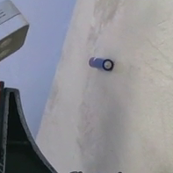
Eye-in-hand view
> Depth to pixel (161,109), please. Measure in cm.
21.1 cm
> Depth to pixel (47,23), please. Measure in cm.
53.2 cm
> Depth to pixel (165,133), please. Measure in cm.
20.0 cm
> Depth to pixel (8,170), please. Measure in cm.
23.1 cm
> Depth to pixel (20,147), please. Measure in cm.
23.8 cm
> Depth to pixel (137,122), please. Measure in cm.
23.7 cm
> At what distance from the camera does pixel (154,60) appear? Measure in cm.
23.6 cm
